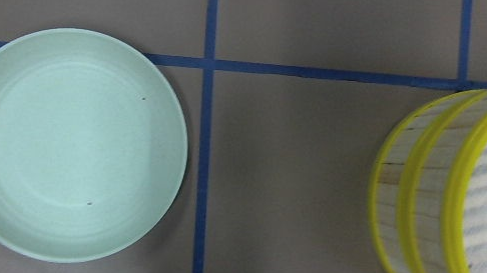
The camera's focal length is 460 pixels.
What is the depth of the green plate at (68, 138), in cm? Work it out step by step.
Real size ≈ 19.9 cm
Edge pixels: (48, 30), (86, 259)
Size in the image = √((86 − 48)² + (259 − 30)²) = 232 px
Depth = focal length × real size / size in the image = 460 × 19.9 / 232 = 39.5 cm
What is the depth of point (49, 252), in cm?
39.8
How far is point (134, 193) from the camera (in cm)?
41.8
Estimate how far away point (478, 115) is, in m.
0.336
